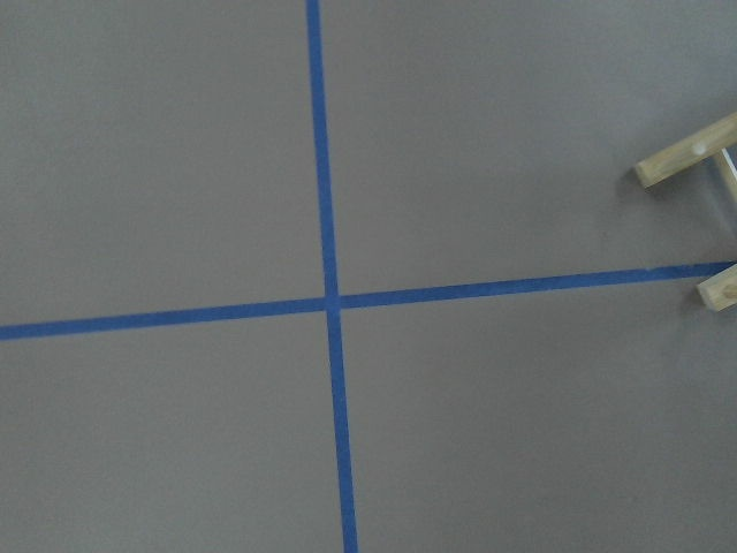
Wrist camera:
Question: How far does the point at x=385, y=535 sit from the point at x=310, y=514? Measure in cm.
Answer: About 5.6 cm, straight-line.

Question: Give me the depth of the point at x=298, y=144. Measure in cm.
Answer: It's about 39.6 cm away.

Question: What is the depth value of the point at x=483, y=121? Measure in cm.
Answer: I'd estimate 40.1 cm.

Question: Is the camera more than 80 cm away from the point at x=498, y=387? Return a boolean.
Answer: False

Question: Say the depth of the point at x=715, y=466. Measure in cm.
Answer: Around 39.3 cm.

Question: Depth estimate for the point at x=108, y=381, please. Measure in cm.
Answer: Approximately 38.3 cm.

